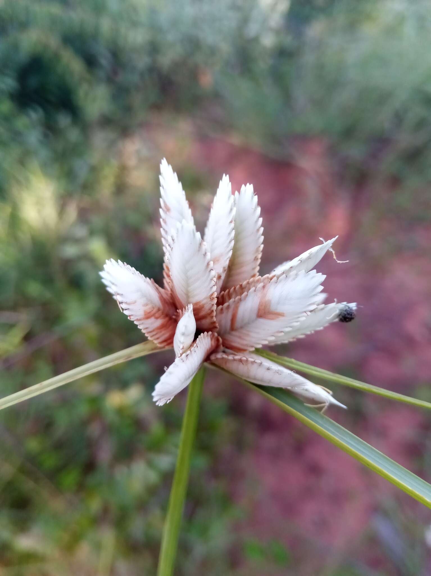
I'd like the distance from the camera to the white spikelet @ <305, 259>.
(A) 4.7 centimeters (B) 2.4 centimeters
Answer:
(A) 4.7 centimeters
What's the as-the-crow-flies distance from the point at <168, 325> to the white flower head @ <224, 294>?
Answer:
0.8 centimeters.
How much distance separates the camera from the white petal-like scale @ <272, 376>?
(A) 4.5 centimeters (B) 2.1 centimeters
Answer:
(A) 4.5 centimeters
Could you estimate how far the point at <303, 287> is from the camera?
(A) 1.0 centimeters (B) 4.4 centimeters (C) 2.1 centimeters
Answer:
(B) 4.4 centimeters
In this picture, how far from the camera is the white flower head @ <224, 294>?
(A) 0.9 centimeters (B) 5.0 centimeters (C) 2.8 centimeters (D) 1.6 centimeters
Answer:
(B) 5.0 centimeters
Give me the depth of the point at <270, 301>.
(A) 8.4 centimeters (B) 4.6 centimeters (C) 2.5 centimeters
Answer:
(B) 4.6 centimeters
the depth at the point at <168, 325>?
(A) 5.0 centimeters (B) 3.4 centimeters
Answer:
(A) 5.0 centimeters
